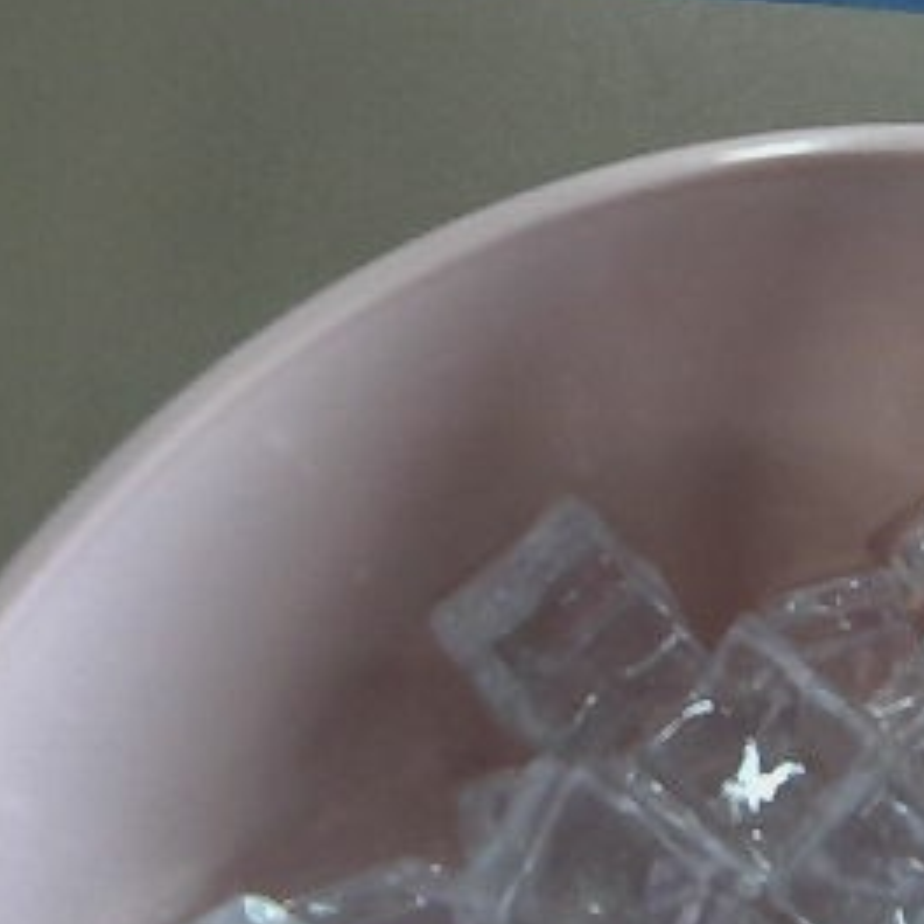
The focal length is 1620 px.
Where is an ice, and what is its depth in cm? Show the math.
Location: (568, 635)
Edge pixels: (501, 556), (646, 723)
Apparent size = sqrt((646 - 501)^2 + (723 - 556)^2) = 221 px
True size: about 2.7 cm
Depth = focal length * true size / apparent size = 1620 * 2.7 / 221 = 19.8 cm
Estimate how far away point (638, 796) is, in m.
0.189
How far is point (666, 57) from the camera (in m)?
0.272
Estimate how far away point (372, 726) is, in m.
0.201
